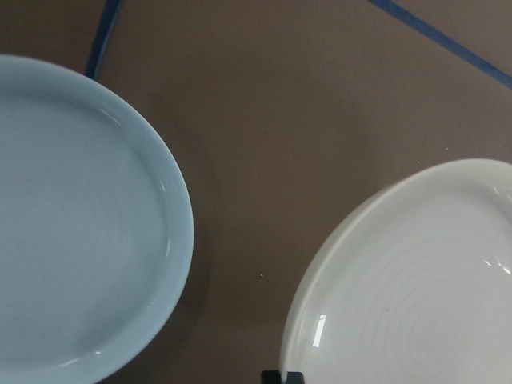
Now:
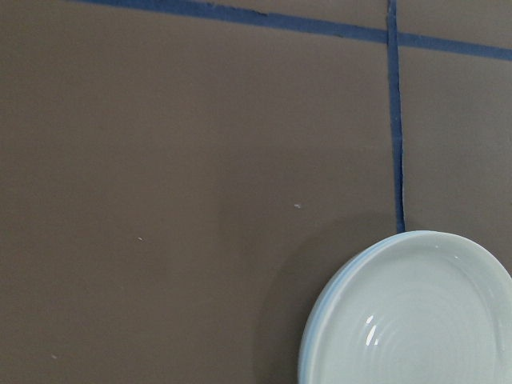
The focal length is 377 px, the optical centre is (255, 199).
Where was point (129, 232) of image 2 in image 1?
out of view
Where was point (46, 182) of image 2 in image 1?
out of view
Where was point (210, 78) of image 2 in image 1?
out of view
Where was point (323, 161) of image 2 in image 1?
out of view
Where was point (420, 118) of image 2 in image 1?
out of view
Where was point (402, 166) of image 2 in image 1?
[115, 18]
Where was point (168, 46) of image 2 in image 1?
out of view
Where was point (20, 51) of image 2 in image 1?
out of view
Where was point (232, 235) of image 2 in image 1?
out of view
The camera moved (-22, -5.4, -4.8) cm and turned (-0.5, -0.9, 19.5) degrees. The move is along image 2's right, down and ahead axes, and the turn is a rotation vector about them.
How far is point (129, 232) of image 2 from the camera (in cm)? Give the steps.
Match in image 1: out of view, so can't triangulate
Depth by eye ~ 21.2 cm
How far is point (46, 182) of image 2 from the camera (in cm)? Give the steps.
Match in image 1: out of view, so can't triangulate
Depth by eye ~ 19.8 cm
